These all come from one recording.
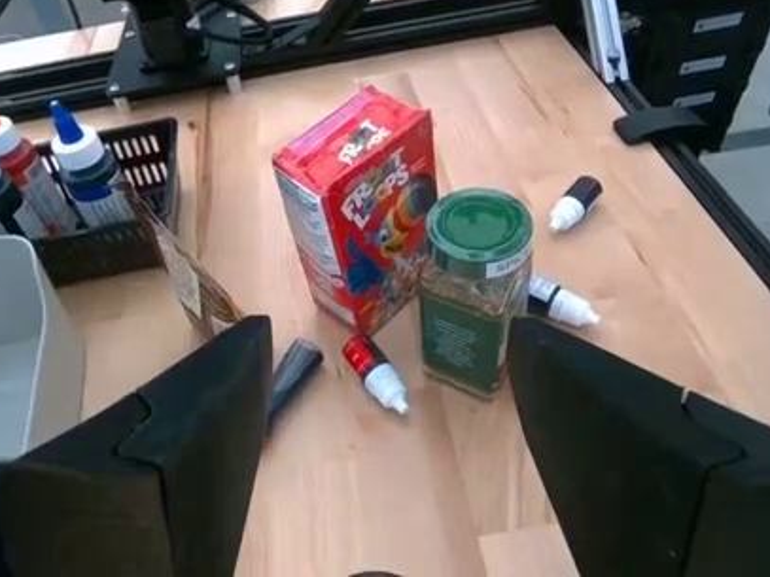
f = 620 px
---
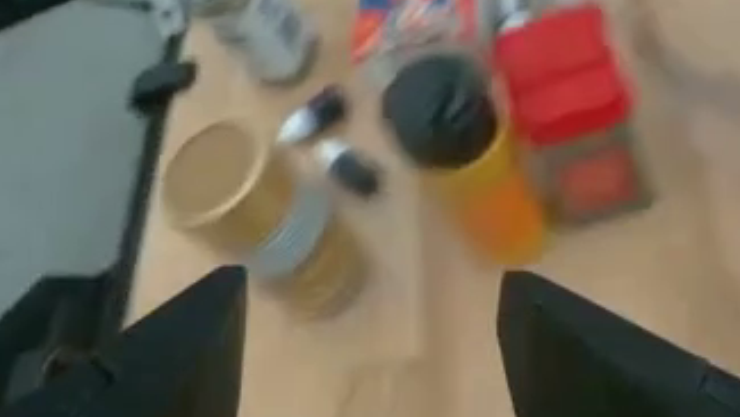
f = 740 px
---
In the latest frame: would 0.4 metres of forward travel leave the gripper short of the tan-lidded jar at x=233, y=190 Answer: no
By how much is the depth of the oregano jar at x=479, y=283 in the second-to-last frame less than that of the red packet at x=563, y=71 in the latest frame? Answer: 0.048 metres
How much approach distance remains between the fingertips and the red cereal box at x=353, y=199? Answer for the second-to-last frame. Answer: 0.185 metres
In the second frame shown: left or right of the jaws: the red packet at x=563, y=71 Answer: right
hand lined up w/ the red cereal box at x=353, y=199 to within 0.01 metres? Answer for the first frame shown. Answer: no
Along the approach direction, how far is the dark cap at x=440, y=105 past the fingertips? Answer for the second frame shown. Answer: 0.182 metres
